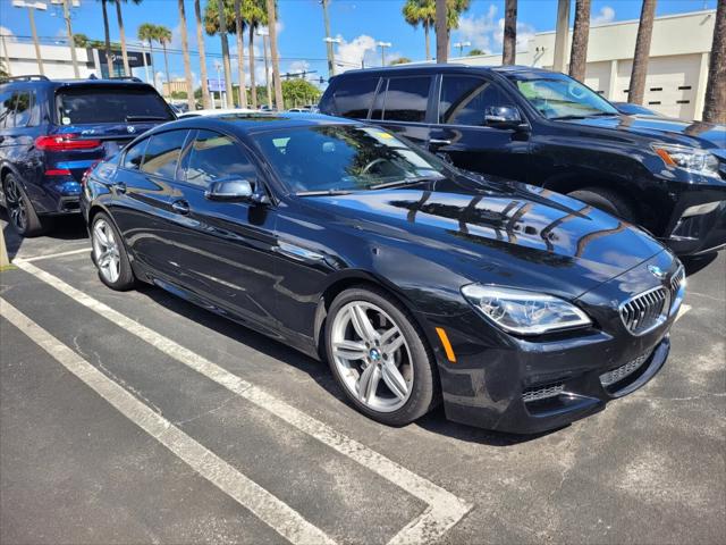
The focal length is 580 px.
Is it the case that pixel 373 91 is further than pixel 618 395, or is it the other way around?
pixel 373 91

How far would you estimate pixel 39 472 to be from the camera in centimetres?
270

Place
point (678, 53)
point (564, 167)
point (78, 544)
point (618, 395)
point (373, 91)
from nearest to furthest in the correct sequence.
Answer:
1. point (78, 544)
2. point (618, 395)
3. point (564, 167)
4. point (373, 91)
5. point (678, 53)

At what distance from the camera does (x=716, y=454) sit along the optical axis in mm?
2725

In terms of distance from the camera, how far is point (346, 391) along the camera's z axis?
124 inches

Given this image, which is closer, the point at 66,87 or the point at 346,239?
the point at 346,239

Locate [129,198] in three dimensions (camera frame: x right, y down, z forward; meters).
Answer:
(-1.88, -0.60, 4.68)

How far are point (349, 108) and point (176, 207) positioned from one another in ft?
11.6

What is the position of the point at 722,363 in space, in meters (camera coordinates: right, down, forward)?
(2.25, 0.57, 3.63)

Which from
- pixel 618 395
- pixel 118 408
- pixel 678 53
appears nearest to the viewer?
pixel 618 395

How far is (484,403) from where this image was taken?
8.43ft

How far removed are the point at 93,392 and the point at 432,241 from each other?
87.2 inches

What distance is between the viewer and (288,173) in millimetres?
3537

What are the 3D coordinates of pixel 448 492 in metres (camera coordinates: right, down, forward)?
(0.37, 0.95, 2.49)

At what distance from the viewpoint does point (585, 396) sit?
8.45ft

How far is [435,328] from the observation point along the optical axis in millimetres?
2588

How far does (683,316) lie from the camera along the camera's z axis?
14.5ft

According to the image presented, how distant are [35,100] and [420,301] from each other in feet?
21.0

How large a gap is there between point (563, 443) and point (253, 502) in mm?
1502

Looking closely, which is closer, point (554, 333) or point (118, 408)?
point (554, 333)

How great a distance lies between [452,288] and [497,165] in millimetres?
3437

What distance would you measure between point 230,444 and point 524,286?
1.62m

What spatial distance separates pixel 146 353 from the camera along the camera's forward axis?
398 cm
